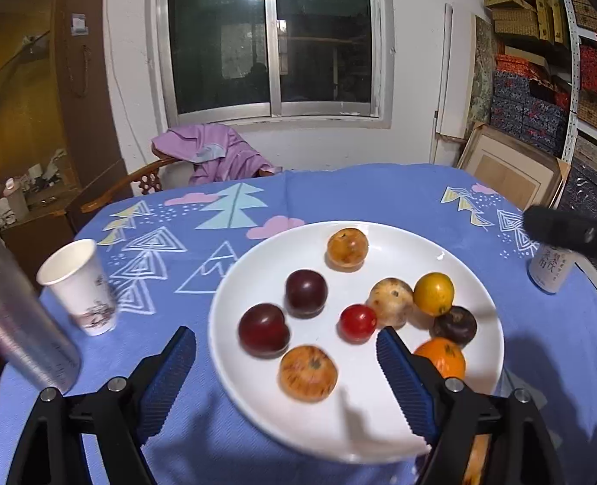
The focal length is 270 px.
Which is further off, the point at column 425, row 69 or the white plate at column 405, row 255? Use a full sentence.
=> When the point at column 425, row 69 and the white plate at column 405, row 255 are compared by camera distance, the farther is the point at column 425, row 69.
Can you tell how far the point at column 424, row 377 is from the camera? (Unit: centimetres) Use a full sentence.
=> From where the picture was taken, the point at column 424, row 377 is about 7.3 cm away.
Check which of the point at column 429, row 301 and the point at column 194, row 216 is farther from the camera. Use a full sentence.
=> Between the point at column 429, row 301 and the point at column 194, row 216, the greater distance from the camera belongs to the point at column 194, row 216.
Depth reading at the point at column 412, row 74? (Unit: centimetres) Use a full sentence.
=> The depth of the point at column 412, row 74 is 109.0 cm.
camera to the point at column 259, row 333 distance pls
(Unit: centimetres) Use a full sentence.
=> The image puts the point at column 259, row 333 at a depth of 18.1 cm.
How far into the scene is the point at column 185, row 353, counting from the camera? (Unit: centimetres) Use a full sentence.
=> The distance between the lens and the point at column 185, row 353 is 9.5 cm.
